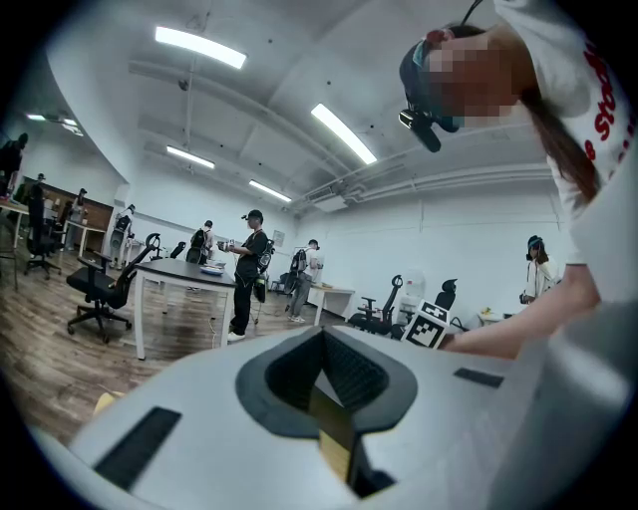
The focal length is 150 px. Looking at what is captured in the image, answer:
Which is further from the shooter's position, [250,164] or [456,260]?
[250,164]

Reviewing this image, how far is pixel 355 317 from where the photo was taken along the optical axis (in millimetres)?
1948

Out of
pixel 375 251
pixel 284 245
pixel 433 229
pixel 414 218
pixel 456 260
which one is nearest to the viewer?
pixel 456 260

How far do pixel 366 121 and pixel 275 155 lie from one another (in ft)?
6.956

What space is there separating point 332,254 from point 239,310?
2764mm

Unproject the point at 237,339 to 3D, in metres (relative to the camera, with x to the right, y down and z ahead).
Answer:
(-0.977, 1.009, 1.524)

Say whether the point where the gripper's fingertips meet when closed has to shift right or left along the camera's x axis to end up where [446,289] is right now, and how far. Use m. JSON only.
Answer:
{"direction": "right", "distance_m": 1.607}

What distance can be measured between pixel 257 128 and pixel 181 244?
10.342 feet

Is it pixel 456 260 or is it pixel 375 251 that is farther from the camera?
pixel 375 251

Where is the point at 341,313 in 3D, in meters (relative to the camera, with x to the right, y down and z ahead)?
(0.490, 1.340, 3.279)

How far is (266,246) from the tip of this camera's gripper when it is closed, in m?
1.817

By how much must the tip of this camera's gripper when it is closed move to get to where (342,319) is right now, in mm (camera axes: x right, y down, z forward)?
(498, 1405, 3102)

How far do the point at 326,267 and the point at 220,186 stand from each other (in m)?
3.957

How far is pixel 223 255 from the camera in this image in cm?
404.1

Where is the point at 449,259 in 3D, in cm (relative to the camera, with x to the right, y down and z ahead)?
(212.7, 8.0, 203.5)

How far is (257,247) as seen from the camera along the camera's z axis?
5.609 ft

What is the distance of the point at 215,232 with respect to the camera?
152.70 inches

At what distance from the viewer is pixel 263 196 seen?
4.515 meters

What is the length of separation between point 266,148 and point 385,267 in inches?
143.38

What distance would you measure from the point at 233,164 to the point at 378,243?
12.706ft

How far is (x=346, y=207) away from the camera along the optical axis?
3.982 meters

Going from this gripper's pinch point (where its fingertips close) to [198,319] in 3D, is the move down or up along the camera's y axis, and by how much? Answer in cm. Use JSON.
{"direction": "down", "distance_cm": 83.9}

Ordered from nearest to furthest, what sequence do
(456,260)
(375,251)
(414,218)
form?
(456,260) → (414,218) → (375,251)

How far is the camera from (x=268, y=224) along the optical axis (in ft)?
15.971

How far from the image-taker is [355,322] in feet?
6.134

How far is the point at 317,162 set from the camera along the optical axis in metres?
2.905

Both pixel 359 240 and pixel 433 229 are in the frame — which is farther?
pixel 359 240
